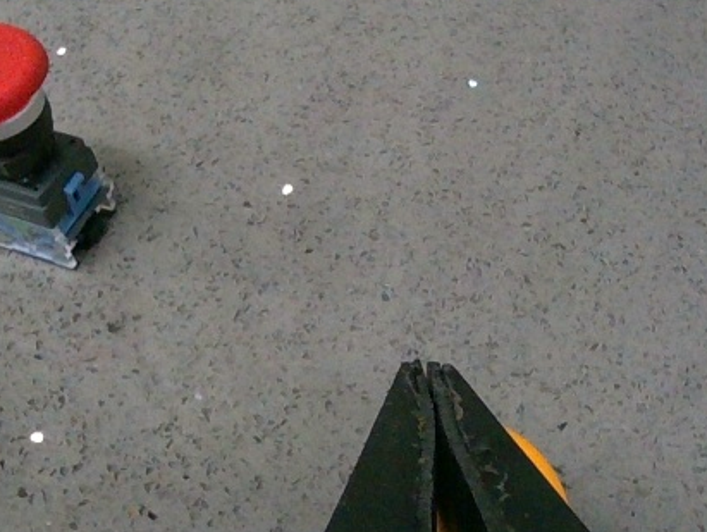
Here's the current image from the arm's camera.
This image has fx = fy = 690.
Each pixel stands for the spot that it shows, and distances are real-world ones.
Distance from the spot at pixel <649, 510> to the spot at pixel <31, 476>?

182 millimetres

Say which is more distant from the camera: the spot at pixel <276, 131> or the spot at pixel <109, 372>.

The spot at pixel <276, 131>

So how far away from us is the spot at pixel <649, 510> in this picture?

206 millimetres

